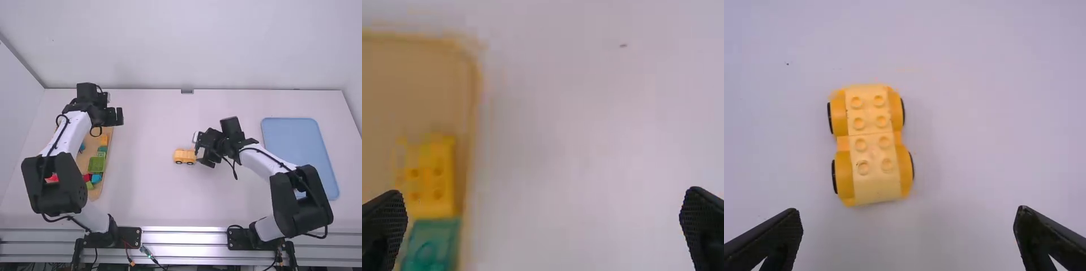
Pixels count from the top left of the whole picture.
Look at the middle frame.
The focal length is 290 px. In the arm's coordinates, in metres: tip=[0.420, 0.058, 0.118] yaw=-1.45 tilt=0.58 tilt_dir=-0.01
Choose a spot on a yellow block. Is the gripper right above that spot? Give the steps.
Yellow block: pixel (434, 175)
Spot straight below the gripper: (529, 163)
Error right in the picture ≈ -0.071 m
Error up in the picture ≈ -0.005 m
Picture right, in the arm's axes = (cos(yaw), sin(yaw)) = (cos(-1.45), sin(-1.45)) = (0.121, -0.993)
Picture up, in the arm's axes = (-sin(yaw), cos(yaw)) = (0.993, 0.121)
Move = error right × picture right + error up × picture up = -0.071 × (0.121, -0.993) + (-0.005) × (0.993, 0.121) = (-0.014, 0.070) m
New position = tip + move = (0.420, 0.058) + (-0.014, 0.070) = (0.406, 0.128) m
Length of the move = √((-0.014)² + 0.070²) = 0.071 m
Lined up (within 0.02 m)? 0.071 ≥ 0.02, so no
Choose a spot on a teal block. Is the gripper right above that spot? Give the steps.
Teal block: pixel (430, 245)
Spot straight below the gripper: (529, 163)
Error right in the picture ≈ -0.073 m
Error up in the picture ≈ -0.057 m
Picture right, in the arm's axes = (cos(yaw), sin(yaw)) = (cos(-1.45), sin(-1.45)) = (0.121, -0.993)
Picture up, in the arm's axes = (-sin(yaw), cos(yaw)) = (0.993, 0.121)
Move = error right × picture right + error up × picture up = -0.073 × (0.121, -0.993) + (-0.057) × (0.993, 0.121) = (-0.065, 0.066) m
New position = tip + move = (0.420, 0.058) + (-0.065, 0.066) = (0.355, 0.124) m
Length of the move = √((-0.065)² + 0.066²) = 0.093 m
Lined up (within 0.02 m)? 0.093 ≥ 0.02, so no
